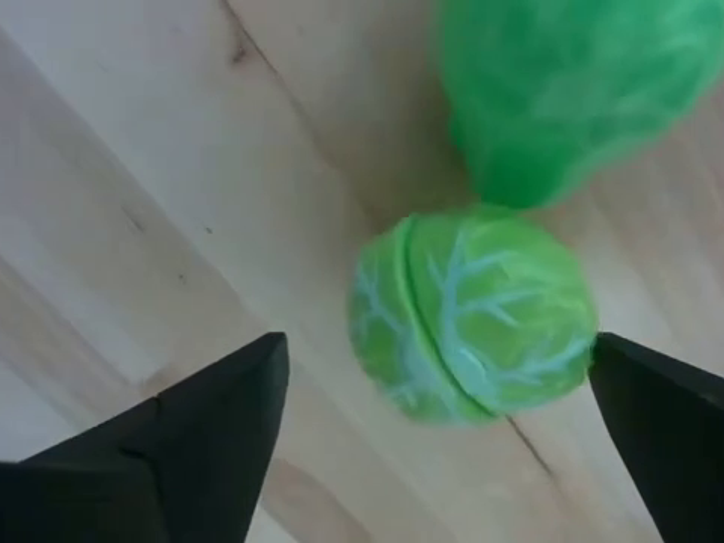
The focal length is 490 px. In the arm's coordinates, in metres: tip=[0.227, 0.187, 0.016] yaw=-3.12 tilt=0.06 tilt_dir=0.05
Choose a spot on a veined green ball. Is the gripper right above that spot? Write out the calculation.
Veined green ball: pixel (472, 335)
Going straight down, the gripper lands at: (455, 353)
Gap right in the picture ≈ 0.002 m
Gap up in the picture ≈ 0.014 m
Picture right, in the arm's axes = (cos(yaw), sin(yaw)) = (cos(-3.12), sin(-3.12)) = (-1.000, -0.022)
Picture up, in the arm's axes = (-sin(yaw), cos(yaw)) = (0.022, -1.000)
Move = gap right × picture right + gap up × picture up = 0.002 × (-1.000, -0.022) + 0.014 × (0.022, -1.000) = (-0.002, -0.014) m
Target = tip + move = (0.227, 0.187) + (-0.002, -0.014) = (0.225, 0.173) m
Length of the move = √((-0.002)² + (-0.014)²) = 0.014 m
Lined up (within 0.02 m)? 0.014 < 0.02, so yes
